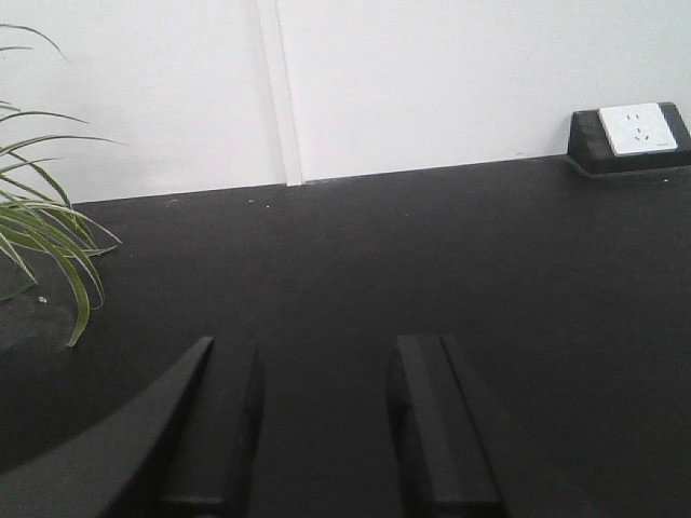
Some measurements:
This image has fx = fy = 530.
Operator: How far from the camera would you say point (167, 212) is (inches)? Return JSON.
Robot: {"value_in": 30.6}
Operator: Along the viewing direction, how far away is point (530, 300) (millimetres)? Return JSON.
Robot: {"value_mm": 500}
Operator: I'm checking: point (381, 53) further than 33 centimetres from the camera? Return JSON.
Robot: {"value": true}
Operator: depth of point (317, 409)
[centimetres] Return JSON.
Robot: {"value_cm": 41.0}
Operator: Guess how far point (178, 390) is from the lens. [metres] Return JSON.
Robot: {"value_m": 0.092}
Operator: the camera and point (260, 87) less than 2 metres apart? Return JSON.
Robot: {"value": true}
